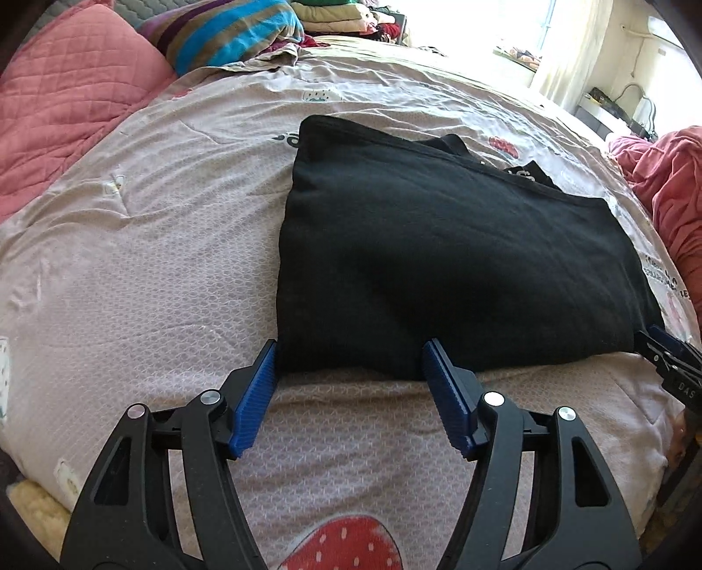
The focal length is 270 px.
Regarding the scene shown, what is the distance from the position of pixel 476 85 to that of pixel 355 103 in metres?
0.661

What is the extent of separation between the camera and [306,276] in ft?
0.405

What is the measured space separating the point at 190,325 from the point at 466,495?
0.159 m

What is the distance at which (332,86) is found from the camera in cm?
36.4

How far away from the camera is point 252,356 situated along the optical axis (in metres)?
0.118

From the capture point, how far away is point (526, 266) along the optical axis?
0.458 feet

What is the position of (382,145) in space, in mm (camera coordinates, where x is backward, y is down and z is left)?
(-209, -114, -27)

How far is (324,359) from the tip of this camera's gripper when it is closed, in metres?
0.024

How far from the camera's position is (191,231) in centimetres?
16.1

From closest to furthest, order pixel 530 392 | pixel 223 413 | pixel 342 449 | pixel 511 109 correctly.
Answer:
pixel 223 413 → pixel 342 449 → pixel 530 392 → pixel 511 109

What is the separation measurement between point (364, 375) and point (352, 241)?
0.064 meters

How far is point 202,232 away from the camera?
0.161 m

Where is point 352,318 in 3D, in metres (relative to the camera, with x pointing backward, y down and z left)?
(-0.115, 0.017, -0.001)

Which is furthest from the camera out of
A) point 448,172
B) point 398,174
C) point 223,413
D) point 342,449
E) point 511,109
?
point 511,109

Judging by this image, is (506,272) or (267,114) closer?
(506,272)

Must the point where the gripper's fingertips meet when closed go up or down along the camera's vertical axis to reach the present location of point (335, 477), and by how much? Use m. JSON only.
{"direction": "down", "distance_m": 0.047}

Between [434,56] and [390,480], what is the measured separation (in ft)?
5.298

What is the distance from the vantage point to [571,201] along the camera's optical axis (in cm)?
24.8

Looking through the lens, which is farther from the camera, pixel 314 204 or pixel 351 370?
pixel 314 204

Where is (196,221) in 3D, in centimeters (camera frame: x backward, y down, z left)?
(-16.6, -4.1, 10.9)

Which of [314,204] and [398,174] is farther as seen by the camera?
[398,174]

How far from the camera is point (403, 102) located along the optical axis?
364mm

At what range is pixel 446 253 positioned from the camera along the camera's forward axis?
5.17 inches

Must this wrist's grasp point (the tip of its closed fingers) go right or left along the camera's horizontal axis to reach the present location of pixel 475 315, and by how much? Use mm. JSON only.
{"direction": "right", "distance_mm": 62}

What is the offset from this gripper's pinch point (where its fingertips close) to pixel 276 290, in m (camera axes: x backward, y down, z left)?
(-0.011, -0.029, 0.040)

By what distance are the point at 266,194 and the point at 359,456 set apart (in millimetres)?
182

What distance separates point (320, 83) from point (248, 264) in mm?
394
